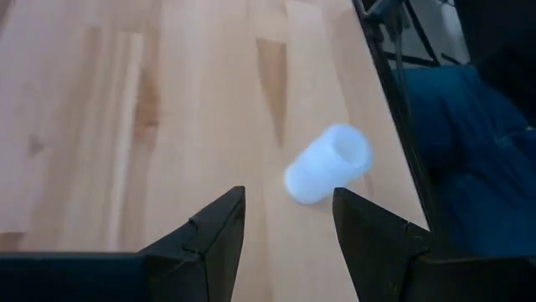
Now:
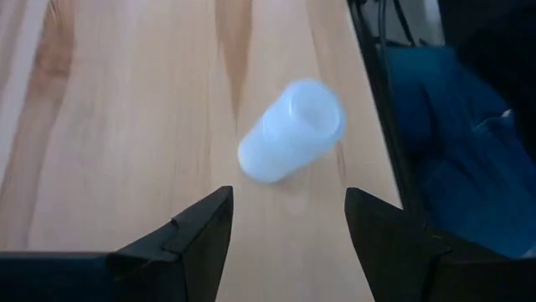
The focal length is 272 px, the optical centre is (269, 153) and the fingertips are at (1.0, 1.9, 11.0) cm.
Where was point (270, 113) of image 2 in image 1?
[313, 148]
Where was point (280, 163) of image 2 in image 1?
[318, 186]
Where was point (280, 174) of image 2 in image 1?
[319, 196]
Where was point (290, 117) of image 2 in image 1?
[329, 152]
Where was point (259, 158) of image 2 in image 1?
[303, 183]
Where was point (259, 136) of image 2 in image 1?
[303, 165]
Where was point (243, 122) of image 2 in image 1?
[288, 152]
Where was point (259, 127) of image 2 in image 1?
[303, 159]
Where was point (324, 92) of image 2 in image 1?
[355, 134]
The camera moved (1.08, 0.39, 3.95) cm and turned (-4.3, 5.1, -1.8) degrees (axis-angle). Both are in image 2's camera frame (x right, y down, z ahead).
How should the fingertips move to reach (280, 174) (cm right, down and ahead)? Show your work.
Same point in image 1: (319, 196)
Lens distortion: small
Without the rotation = (319, 196) rotated by (4.3, -5.1, 1.8) degrees = (293, 176)
Shift in x = 293 - 280 = 13 px
Pixels from centre = 293 - 269 = 24 px
Depth = (focal length · move right - pixels from centre · move ahead) / shift = (272 · 1.08 - 24 · 3.95) / 13 = (293.76 - 94.8) / 13 = 198.96 / 13 = 15.3 cm
Right of the camera = (x - centre x) · depth / focal length = (280 - 269) · 15.3 / 272 = 0.6 cm
Down from the camera = (y - centre y) · depth / focal length = (174 - 153) · 15.3 / 272 = 1.2 cm
Offset = (right, down, depth) - fingertips = (0.6, 1.2, 15.3) - (1.0, 1.9, 11.0) = (-0.4, -0.7, 4.3) cm
Between the fingers? no
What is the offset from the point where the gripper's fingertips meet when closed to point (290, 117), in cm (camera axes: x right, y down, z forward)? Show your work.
Same point in image 1: (329, 152)
Lens distortion: small
Without the rotation = (329, 152) rotated by (4.3, -5.1, 1.8) degrees = (304, 133)
Shift in y = 133 - 117 = 16 px
Pixels from centre = 133 - 153 = -20 px
Depth = (focal length · move down - pixels from centre · move ahead) / shift = (272 · 0.39 - (-20) · 3.95) / 16 = (106.08 - (-79)) / 16 = 185.08 / 16 = 11.6 cm
Right of the camera = (x - centre x) · depth / focal length = (290 - 269) · 11.6 / 272 = 0.9 cm
Down from the camera = (y - centre y) · depth / focal length = (117 - 153) · 11.6 / 272 = -1.5 cm
Offset = (right, down, depth) - fingertips = (0.9, -1.5, 11.6) - (1.0, 1.9, 11.0) = (-0.1, -3.4, 0.6) cm
Between the fingers? no
